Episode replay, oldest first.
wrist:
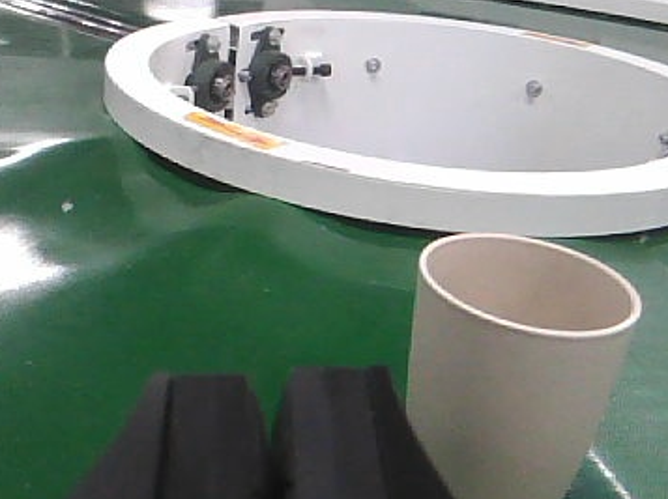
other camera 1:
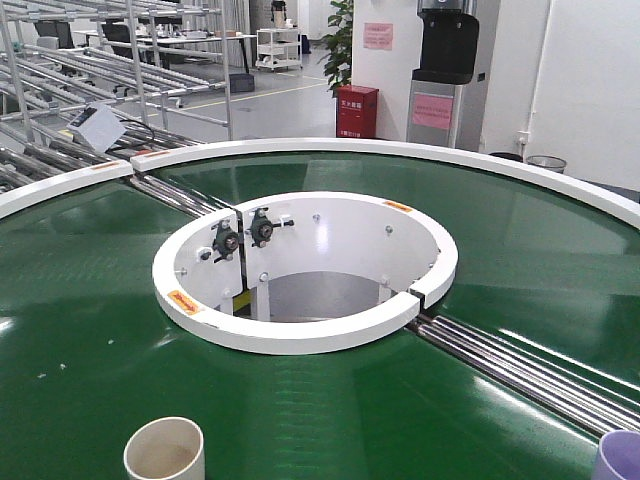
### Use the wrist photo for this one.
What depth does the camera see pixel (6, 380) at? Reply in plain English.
The camera depth at pixel (6, 380) is 40.8 cm.

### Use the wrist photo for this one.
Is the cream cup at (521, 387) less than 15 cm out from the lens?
no

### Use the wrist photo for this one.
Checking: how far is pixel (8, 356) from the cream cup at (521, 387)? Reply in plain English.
The vector from pixel (8, 356) to the cream cup at (521, 387) has a length of 24.0 cm.

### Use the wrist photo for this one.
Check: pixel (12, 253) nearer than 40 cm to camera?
no

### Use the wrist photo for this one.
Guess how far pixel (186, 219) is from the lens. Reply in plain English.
The distance between the lens and pixel (186, 219) is 59.2 cm.

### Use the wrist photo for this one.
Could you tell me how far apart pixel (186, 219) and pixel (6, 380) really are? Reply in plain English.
The segment joining pixel (186, 219) and pixel (6, 380) has a length of 20.6 cm.

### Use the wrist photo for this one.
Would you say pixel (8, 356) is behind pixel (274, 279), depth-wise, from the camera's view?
no

